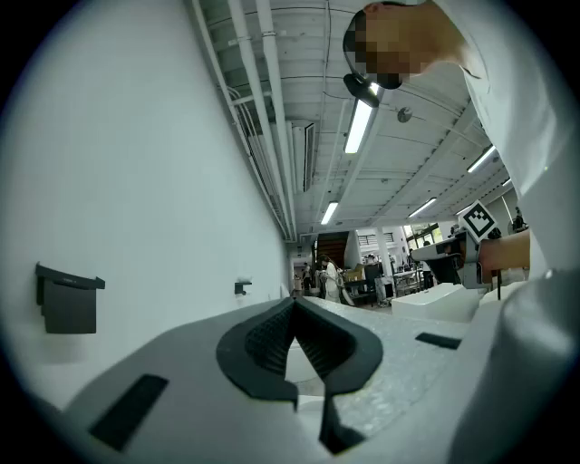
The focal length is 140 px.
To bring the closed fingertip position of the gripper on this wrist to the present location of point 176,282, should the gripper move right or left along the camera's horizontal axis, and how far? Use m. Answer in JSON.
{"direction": "left", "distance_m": 0.545}

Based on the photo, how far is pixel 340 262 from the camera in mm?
5165

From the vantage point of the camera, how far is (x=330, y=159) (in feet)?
6.921

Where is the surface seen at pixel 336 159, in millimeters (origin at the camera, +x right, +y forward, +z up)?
(758, 2140, 1192)

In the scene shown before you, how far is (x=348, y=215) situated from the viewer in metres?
4.266

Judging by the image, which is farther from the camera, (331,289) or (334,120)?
(331,289)

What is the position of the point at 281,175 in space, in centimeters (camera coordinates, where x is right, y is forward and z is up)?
(-17.0, 202.6, 83.6)

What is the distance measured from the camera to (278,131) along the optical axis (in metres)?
1.270

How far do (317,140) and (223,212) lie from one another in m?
1.656

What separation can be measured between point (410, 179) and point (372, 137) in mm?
2015

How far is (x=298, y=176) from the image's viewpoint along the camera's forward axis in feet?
7.044

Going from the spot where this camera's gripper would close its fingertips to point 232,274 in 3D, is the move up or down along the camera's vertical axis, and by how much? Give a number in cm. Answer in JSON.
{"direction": "down", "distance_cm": 32.3}

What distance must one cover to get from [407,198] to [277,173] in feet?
13.087

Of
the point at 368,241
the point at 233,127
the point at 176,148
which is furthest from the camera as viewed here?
the point at 368,241

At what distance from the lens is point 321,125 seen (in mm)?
1542

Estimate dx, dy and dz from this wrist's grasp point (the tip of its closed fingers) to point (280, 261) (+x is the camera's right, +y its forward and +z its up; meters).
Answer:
(-0.356, 3.816, -0.886)

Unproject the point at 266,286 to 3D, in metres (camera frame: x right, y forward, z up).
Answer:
(-0.411, 2.091, -0.929)

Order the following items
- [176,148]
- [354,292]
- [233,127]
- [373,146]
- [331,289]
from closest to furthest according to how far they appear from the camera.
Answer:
[176,148] → [233,127] → [373,146] → [331,289] → [354,292]

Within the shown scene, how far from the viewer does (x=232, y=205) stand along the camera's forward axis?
3.923 feet

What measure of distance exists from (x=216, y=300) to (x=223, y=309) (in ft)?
0.386

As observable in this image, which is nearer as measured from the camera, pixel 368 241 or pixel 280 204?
pixel 280 204

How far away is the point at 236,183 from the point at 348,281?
4.352m

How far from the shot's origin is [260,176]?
1918mm

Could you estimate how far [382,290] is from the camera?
366.3cm

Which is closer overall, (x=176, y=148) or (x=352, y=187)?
(x=176, y=148)

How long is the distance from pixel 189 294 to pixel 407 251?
6.982 m

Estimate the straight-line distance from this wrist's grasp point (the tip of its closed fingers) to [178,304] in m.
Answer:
0.712
